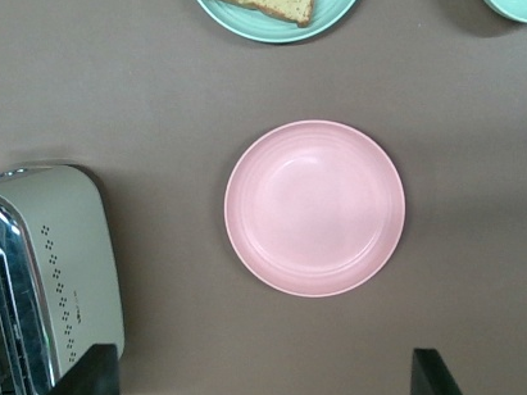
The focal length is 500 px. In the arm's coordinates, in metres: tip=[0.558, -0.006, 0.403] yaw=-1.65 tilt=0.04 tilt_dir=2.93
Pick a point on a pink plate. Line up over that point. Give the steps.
Pink plate: at (314, 195)
Where the gripper would land: (290, 198)
Offset right in the picture: about 0.027 m
Offset up in the picture: about 0.003 m
Picture right, in the arm's axes = (cos(yaw), sin(yaw)) = (cos(-1.65), sin(-1.65)) = (-0.079, -0.997)
Picture up, in the arm's axes = (-sin(yaw), cos(yaw)) = (0.997, -0.079)
Move = offset right * picture right + offset up * picture up = 0.027 * (-0.079, -0.997) + 0.003 * (0.997, -0.079) = (0.001, -0.027) m
Target = tip + move = (0.558, -0.006) + (0.001, -0.027) = (0.559, -0.033) m
Distance to move = sqrt(0.001^2 + (-0.027)^2) = 0.027 m
Already lined up (within 0.02 m)? 0.027 >= 0.02, so no
